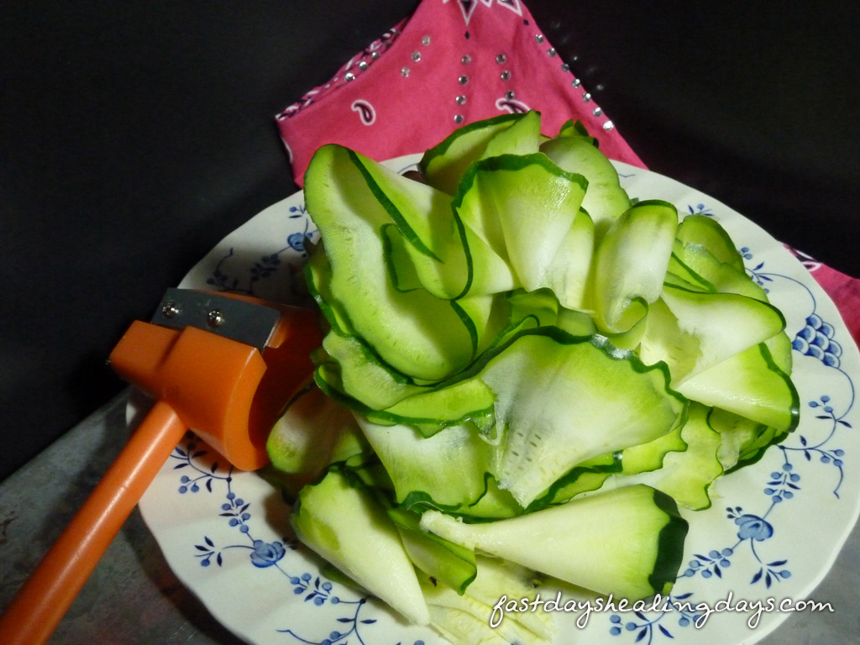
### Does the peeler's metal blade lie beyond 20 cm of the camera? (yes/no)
Yes

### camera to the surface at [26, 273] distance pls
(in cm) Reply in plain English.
Along the camera's viewing axis, the surface at [26, 273] is 40.5 cm out.

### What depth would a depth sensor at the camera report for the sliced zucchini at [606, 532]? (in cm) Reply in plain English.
The sliced zucchini at [606, 532] is at a depth of 30.3 cm.

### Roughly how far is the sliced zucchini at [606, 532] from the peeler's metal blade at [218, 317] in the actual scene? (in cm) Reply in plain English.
Measured in 3D, the distance from the sliced zucchini at [606, 532] to the peeler's metal blade at [218, 317] is 15.8 cm.

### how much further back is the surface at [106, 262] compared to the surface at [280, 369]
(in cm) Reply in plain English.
The depth of the surface at [106, 262] exceeds that of the surface at [280, 369] by 8.7 cm.

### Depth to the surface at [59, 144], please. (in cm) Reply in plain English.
Measured from the camera, the surface at [59, 144] is 39.9 cm away.

